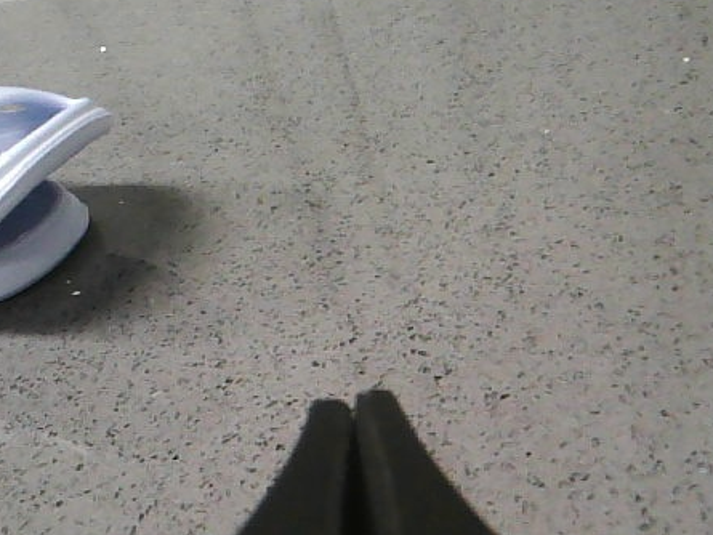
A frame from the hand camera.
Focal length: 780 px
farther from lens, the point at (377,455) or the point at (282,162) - the point at (282,162)
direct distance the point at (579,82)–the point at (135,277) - 8.7 inches
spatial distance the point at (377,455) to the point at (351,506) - 0.3 inches
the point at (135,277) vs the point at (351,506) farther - the point at (135,277)
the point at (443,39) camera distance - 17.0 inches
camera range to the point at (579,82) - 14.3 inches
